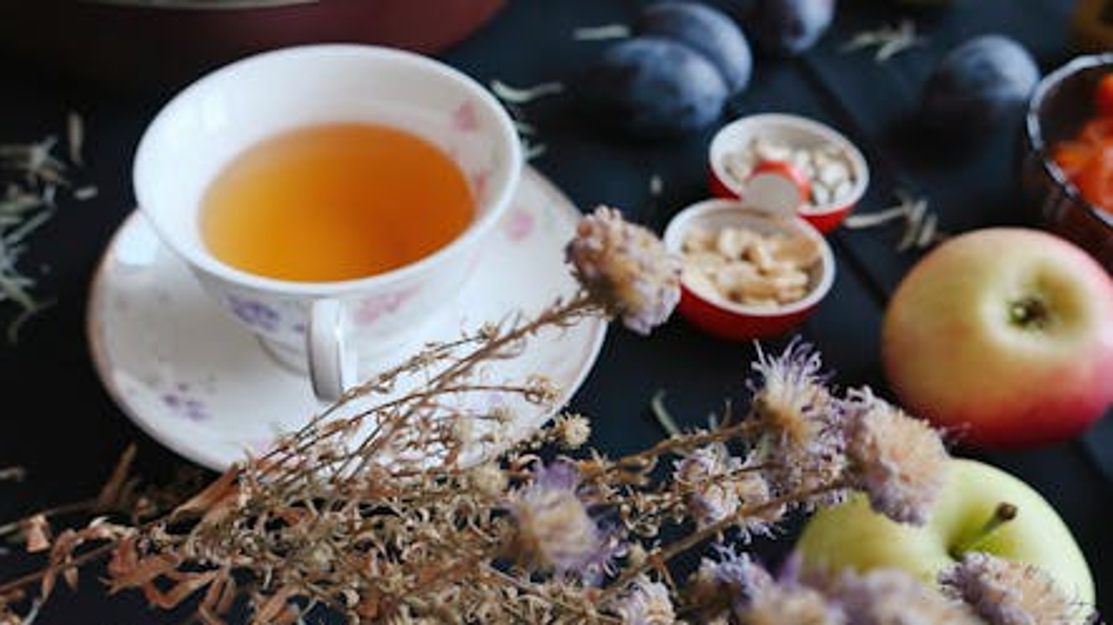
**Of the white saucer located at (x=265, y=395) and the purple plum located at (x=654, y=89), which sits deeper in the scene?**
purple plum

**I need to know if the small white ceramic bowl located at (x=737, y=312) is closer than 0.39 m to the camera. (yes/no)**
No.

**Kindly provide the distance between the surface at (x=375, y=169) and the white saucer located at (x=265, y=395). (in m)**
0.086

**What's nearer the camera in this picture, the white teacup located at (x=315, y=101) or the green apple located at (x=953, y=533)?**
green apple

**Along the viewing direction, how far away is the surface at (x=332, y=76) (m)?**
0.532

